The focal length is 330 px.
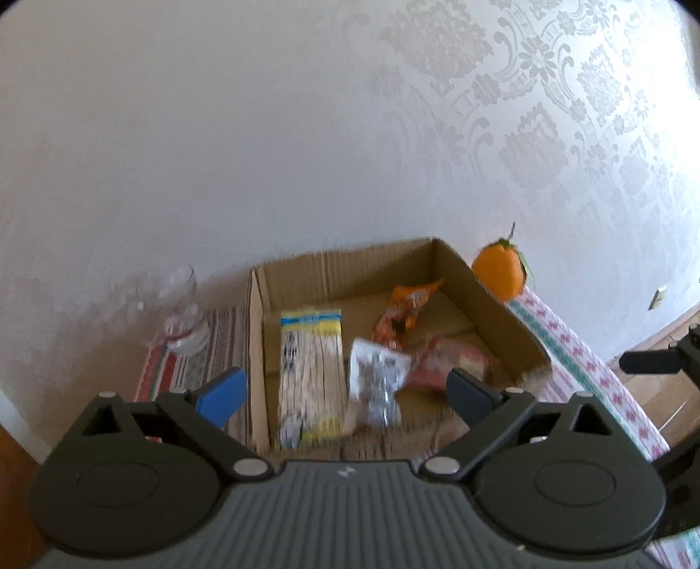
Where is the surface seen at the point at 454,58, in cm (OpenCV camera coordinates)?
(13.8, -30.1, 32.2)

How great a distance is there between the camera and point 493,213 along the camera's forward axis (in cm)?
45.5

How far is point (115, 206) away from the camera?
32.9cm

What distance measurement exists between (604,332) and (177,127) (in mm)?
1101

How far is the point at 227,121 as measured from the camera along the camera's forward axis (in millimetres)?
317

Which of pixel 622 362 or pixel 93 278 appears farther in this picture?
pixel 622 362

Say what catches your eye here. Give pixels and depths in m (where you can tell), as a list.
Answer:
- orange wrapper [403, 306]: 0.366 m
- red clear pack [455, 358]
- glass [179, 301]
- open cardboard box [350, 262]: 0.414 m
- silvery clear packet [376, 381]
- yellow-and-blue noodle pack [310, 363]: 0.315 m

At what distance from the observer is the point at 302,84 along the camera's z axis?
0.313 meters

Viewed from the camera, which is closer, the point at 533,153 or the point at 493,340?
the point at 493,340

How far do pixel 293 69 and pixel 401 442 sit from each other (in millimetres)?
383

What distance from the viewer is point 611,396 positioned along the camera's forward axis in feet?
0.869

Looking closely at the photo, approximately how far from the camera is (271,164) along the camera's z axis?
14.05 inches

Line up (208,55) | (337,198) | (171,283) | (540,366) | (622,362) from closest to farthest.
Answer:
(540,366) → (208,55) → (171,283) → (337,198) → (622,362)

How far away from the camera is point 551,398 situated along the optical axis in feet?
0.929

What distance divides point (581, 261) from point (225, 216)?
670 mm

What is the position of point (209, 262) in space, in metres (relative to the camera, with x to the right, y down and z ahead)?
(-0.180, -0.041, 0.402)

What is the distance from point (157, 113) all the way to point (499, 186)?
47.3cm

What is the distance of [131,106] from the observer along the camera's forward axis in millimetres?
273
